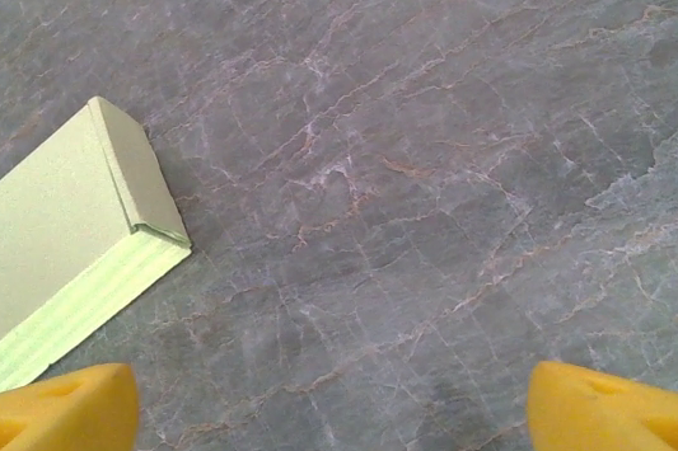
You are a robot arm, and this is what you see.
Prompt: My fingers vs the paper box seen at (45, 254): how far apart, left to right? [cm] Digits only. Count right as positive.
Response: -14.8

